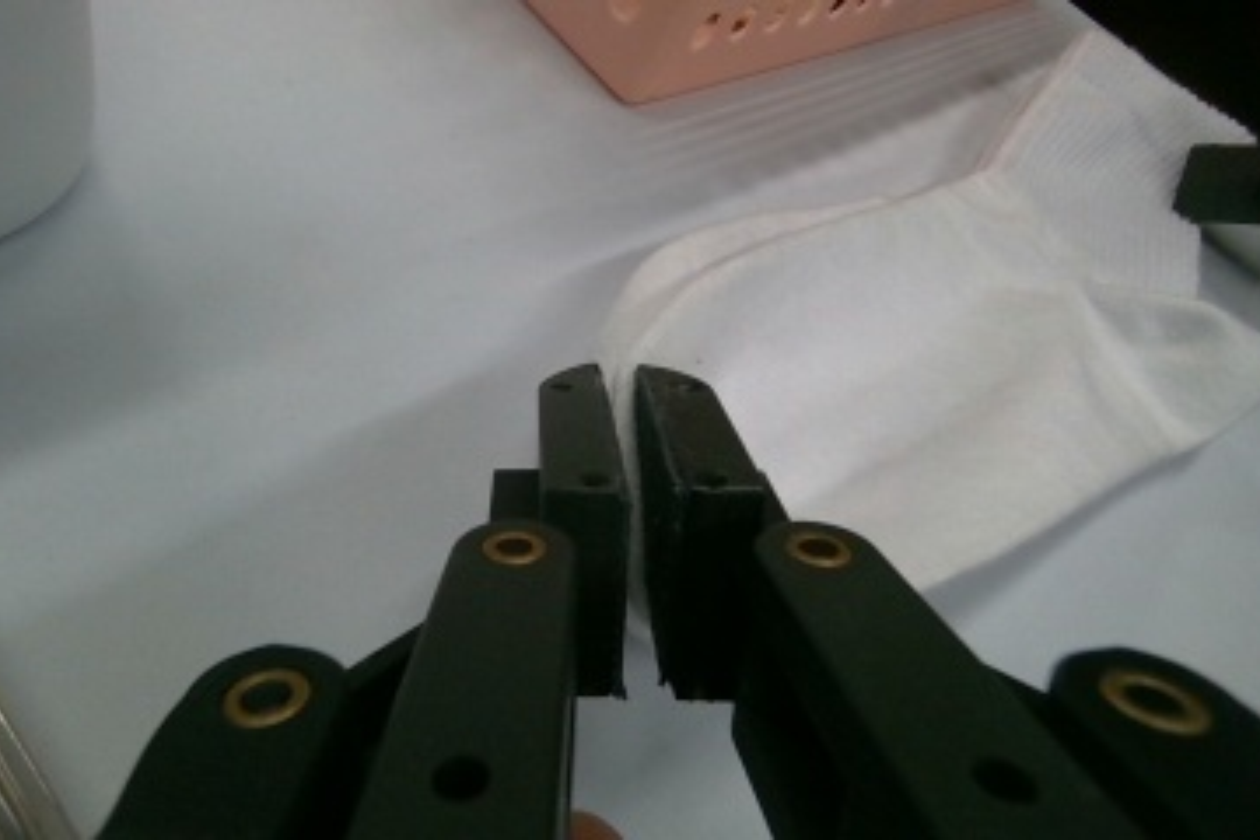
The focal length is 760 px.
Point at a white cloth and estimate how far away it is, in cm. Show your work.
Position in the image: (960, 351)
Opposite edges: (891, 201), (1052, 520)
Size in pixels = sqrt((1052 - 891)^2 + (520 - 201)^2) = 357 px
Real size ≈ 8.2 cm
Distance from the camera = focal length * real size / size in pixels = 760 * 8.2 / 357 = 17.5 cm
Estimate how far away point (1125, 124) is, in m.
0.237
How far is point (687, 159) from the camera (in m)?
0.186
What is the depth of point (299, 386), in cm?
12.1
